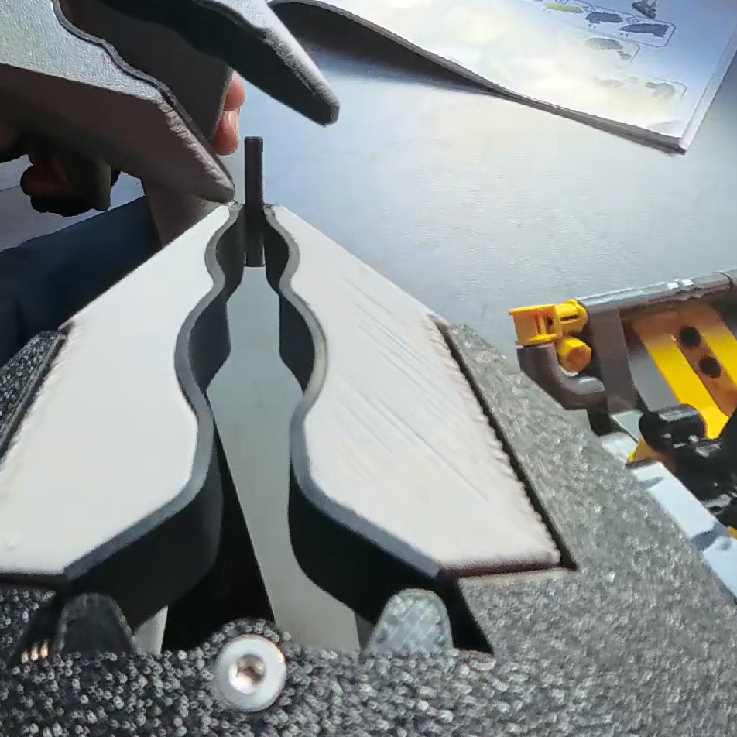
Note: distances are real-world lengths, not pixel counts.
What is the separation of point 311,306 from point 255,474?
71mm

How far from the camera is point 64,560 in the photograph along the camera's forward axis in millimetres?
63

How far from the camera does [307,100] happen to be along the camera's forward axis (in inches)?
5.42

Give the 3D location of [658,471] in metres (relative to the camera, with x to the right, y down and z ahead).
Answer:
(0.046, 0.015, 0.118)

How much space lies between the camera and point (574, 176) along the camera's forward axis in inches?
8.56

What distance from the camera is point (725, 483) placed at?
0.121 metres

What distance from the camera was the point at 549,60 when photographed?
247mm

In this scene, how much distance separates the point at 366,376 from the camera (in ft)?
0.296

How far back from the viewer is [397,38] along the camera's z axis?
0.786 ft

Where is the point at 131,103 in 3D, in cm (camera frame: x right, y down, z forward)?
(-5.1, -5.7, 11.9)

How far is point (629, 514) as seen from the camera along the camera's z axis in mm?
79

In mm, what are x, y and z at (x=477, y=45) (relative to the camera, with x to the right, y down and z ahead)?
(42, -132, 246)

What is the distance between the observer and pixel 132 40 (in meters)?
0.166
